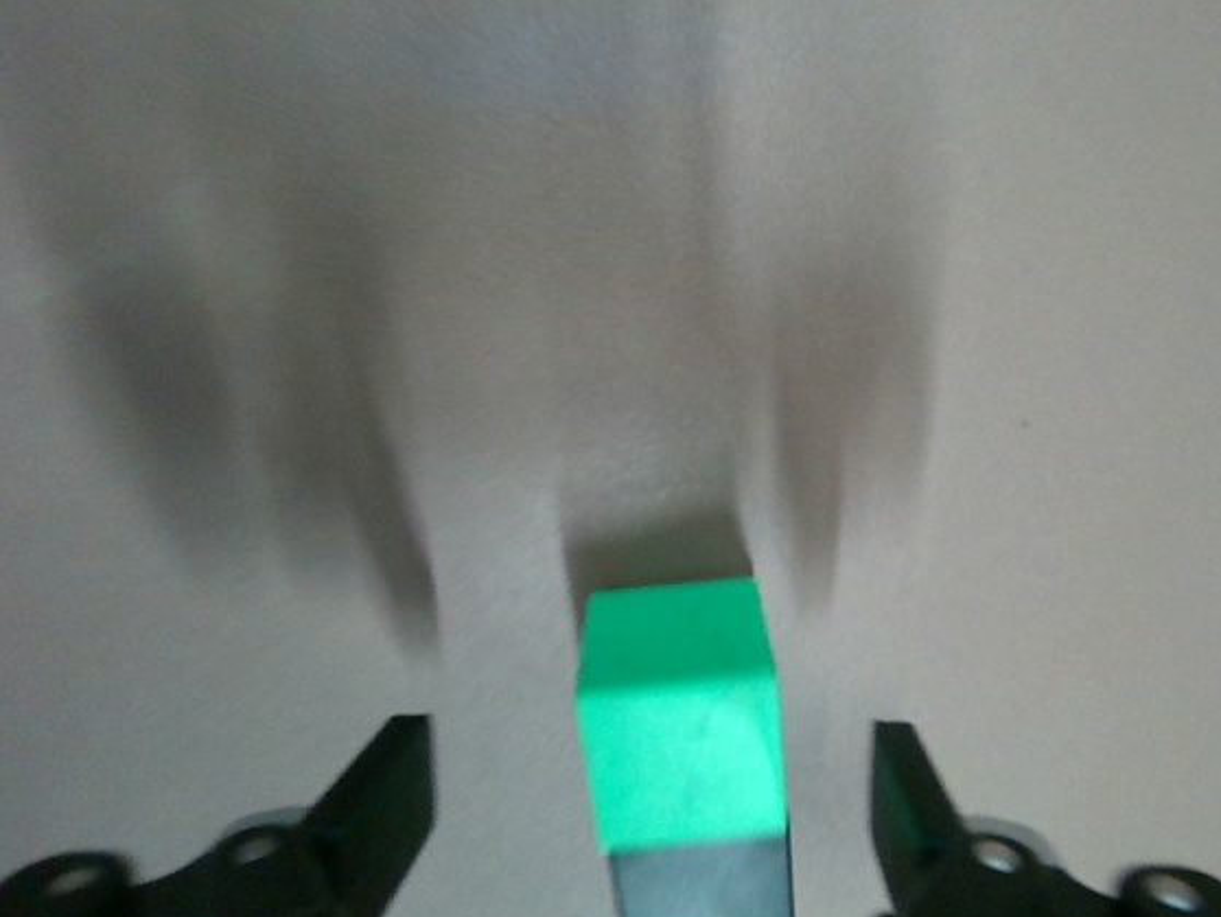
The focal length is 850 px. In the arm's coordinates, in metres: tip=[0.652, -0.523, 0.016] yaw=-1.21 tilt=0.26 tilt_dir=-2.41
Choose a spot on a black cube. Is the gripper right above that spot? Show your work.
Black cube: pixel (701, 898)
Going straight down, the gripper lands at: (653, 783)
Error right in the image ≈ 0.006 m
Error up in the image ≈ -0.009 m
Image right, in the arm's axes = (cos(yaw), sin(yaw)) = (cos(-1.21), sin(-1.21)) = (0.353, -0.936)
Image up, in the arm's axes = (-sin(yaw), cos(yaw)) = (0.936, 0.353)
Move = error right × image right + error up × image up = 0.006 × (0.353, -0.936) + (-0.009) × (0.936, 0.353) = (-0.006, -0.009) m
Goal = tip + move = (0.652, -0.523) + (-0.006, -0.009) = (0.646, -0.532) m
Length of the move = √((-0.006)² + (-0.009)²) = 0.011 m
Lined up (within 0.02 m)? 0.011 < 0.02, so yes
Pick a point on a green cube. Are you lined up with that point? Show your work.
Green cube: pixel (681, 716)
Going straight down, the gripper lands at: (653, 783)
Error right in the image ≈ 0.005 m
Error up in the image ≈ 0.029 m
Image right, in the arm's axes = (cos(yaw), sin(yaw)) = (cos(-1.21), sin(-1.21)) = (0.353, -0.936)
Image up, in the arm's axes = (-sin(yaw), cos(yaw)) = (0.936, 0.353)
Move = error right × image right + error up × image up = 0.005 × (0.353, -0.936) + 0.029 × (0.936, 0.353) = (0.029, 0.006) m
Goal = tip + move = (0.652, -0.523) + (0.029, 0.006) = (0.681, -0.517) m
Length of the move = √(0.029² + 0.006²) = 0.030 m
Lined up (within 0.02 m)? 0.030 ≥ 0.02, so no
